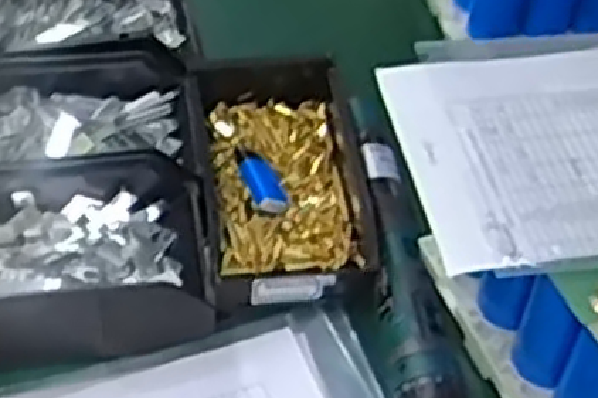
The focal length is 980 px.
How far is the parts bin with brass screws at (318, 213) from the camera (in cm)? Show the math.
Edge pixels: (275, 59), (301, 302)
Physical size ~ 16.3 cm
Apparent size = sqrt((301 - 275)**2 + (302 - 59)**2) = 244 px
Distance = focal length * physical size / apparent size = 980 * 16.3 / 244 = 65.5 cm
